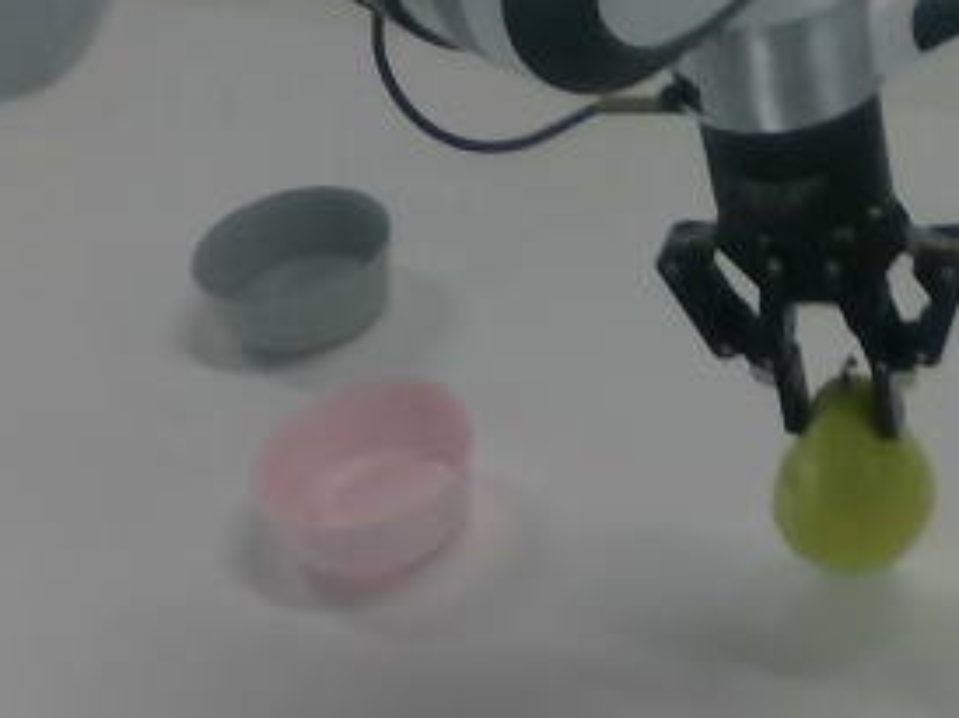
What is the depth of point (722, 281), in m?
0.930
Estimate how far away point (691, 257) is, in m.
0.914
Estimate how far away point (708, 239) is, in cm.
90.6
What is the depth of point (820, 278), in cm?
89.2
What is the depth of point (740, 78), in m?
0.806
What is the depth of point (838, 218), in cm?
84.9
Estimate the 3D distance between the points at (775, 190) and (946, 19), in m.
0.096
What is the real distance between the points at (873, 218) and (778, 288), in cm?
5.4
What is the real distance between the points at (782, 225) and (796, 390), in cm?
12.1
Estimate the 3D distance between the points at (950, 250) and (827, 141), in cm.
8.0
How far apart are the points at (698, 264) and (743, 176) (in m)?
0.084
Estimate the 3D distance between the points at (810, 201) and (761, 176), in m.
0.022
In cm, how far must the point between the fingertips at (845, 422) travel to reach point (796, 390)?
2.7
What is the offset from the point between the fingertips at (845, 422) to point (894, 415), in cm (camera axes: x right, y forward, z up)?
2.0, -1.9, 0.5
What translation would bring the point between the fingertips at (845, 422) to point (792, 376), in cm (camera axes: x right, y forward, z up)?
-2.4, -1.1, 2.1
